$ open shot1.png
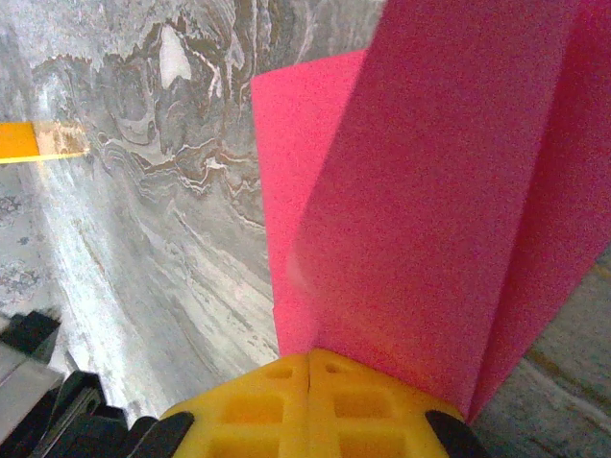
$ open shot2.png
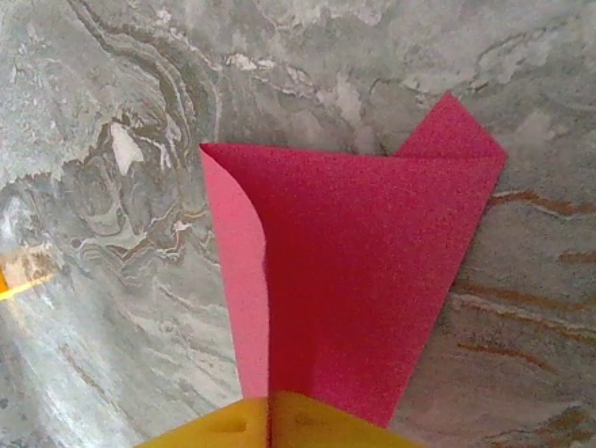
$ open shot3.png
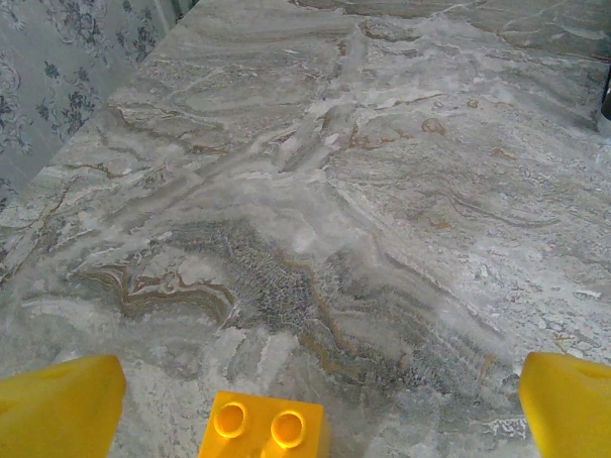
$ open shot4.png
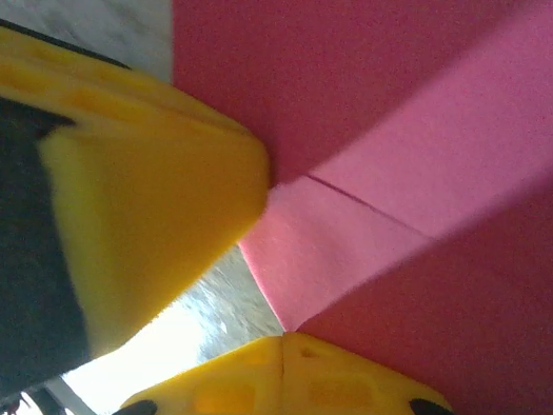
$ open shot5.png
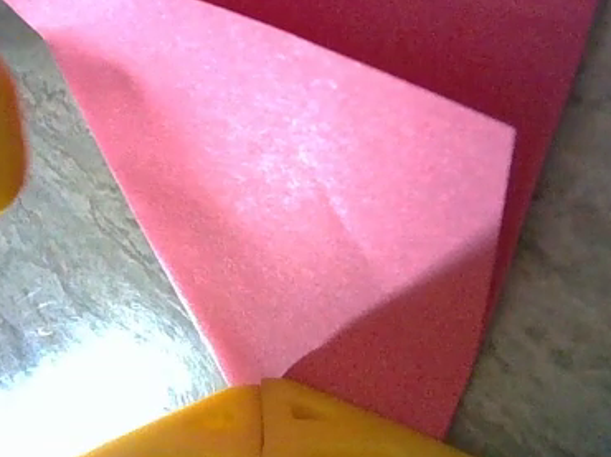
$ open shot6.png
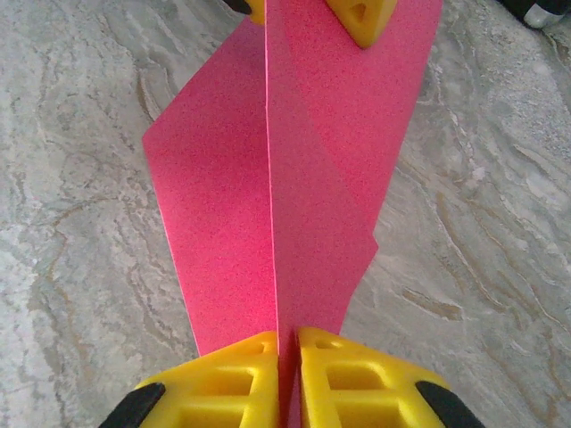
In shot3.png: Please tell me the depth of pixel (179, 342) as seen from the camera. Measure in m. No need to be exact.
0.17 metres
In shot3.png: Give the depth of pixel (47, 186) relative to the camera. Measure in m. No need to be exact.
0.25 metres
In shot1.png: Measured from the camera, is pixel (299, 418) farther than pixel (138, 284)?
no
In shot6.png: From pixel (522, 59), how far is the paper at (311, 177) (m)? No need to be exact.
0.18 metres
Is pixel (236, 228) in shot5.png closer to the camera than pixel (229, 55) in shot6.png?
yes
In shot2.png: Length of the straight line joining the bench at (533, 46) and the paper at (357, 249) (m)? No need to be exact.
0.04 metres
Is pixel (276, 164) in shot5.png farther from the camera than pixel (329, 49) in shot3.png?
no
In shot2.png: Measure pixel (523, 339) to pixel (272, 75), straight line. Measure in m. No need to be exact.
0.07 metres
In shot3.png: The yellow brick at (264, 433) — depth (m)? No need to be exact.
0.11 metres
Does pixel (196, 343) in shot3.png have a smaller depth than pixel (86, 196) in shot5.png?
no
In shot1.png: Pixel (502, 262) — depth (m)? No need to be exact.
0.05 metres
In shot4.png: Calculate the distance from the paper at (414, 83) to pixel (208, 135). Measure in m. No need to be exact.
0.03 metres
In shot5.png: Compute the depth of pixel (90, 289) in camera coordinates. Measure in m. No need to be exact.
0.12 metres
